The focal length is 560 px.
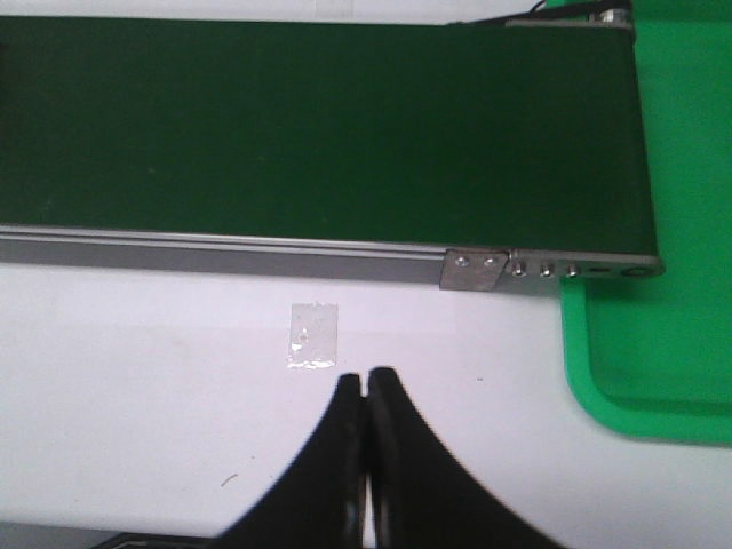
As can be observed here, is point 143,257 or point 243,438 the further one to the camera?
point 143,257

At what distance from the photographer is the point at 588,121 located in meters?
0.327

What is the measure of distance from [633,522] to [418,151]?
9.45 inches

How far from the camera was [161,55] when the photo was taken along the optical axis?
35.6cm

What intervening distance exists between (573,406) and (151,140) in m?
0.298

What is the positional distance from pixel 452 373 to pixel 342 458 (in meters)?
0.280

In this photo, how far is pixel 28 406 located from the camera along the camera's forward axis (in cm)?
35.5

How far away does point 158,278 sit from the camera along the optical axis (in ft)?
1.258

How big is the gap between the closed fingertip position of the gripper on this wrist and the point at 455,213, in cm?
20.9

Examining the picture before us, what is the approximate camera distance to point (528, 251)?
0.301 meters

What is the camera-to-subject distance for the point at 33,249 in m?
0.394

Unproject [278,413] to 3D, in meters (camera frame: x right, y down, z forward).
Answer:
(-0.052, 0.094, 0.348)

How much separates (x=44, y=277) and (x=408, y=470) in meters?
0.382

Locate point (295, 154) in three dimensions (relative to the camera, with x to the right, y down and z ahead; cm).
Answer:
(-3.9, -6.2, 32.9)

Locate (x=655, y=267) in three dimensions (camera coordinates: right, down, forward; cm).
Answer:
(15.5, 0.3, 30.0)

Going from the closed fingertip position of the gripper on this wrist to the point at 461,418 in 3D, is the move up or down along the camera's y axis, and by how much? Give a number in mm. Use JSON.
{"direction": "down", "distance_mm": 63}

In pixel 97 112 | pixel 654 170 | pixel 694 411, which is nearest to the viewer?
pixel 694 411

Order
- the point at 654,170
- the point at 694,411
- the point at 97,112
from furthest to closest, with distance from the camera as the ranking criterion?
the point at 654,170, the point at 97,112, the point at 694,411

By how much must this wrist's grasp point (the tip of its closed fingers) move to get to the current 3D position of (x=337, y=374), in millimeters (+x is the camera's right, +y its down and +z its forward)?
(-18, 39, 238)

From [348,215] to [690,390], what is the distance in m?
0.229

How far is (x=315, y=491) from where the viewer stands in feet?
0.238

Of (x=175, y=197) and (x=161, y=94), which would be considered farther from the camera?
(x=161, y=94)

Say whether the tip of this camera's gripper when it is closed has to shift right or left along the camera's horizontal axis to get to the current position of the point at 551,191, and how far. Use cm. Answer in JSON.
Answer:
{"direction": "right", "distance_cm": 10.2}

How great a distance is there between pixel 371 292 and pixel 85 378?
190 millimetres

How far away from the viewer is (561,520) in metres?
0.318

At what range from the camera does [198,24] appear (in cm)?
36.2
